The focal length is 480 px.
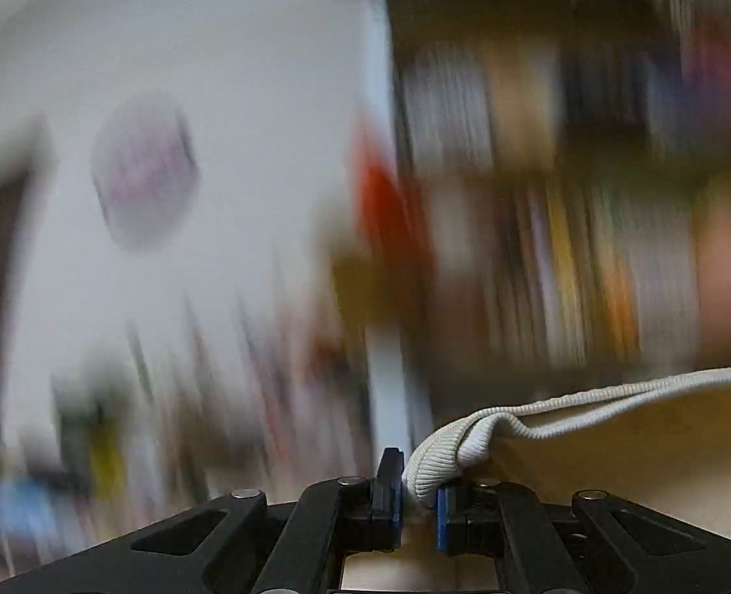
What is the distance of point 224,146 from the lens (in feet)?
3.494

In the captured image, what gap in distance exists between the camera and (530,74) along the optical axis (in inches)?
28.08

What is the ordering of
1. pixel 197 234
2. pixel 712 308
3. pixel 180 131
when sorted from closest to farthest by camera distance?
pixel 712 308
pixel 197 234
pixel 180 131

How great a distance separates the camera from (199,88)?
1.149 metres

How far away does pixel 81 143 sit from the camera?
4.052 ft

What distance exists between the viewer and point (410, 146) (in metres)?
0.712

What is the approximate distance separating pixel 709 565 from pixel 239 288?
0.879 meters

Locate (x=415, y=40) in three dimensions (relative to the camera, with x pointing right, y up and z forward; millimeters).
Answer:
(76, 460, 774)

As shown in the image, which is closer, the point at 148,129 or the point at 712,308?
the point at 712,308

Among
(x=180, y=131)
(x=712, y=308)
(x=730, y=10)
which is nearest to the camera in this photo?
(x=712, y=308)

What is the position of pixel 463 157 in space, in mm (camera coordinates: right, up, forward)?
(144, 215, 704)

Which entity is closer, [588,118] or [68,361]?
[588,118]

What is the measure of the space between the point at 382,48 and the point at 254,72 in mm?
465

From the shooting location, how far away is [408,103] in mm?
751

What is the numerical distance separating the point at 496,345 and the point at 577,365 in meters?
0.108

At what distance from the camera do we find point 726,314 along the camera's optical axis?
1.595 feet

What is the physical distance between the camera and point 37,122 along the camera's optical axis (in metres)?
1.314

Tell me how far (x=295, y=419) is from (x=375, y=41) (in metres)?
0.642

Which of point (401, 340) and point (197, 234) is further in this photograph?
point (197, 234)

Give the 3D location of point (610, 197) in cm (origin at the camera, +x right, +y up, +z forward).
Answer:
(34.9, 15.2, 62.5)

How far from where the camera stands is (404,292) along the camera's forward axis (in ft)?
1.865

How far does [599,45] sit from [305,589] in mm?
894

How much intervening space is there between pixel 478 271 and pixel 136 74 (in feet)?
4.063
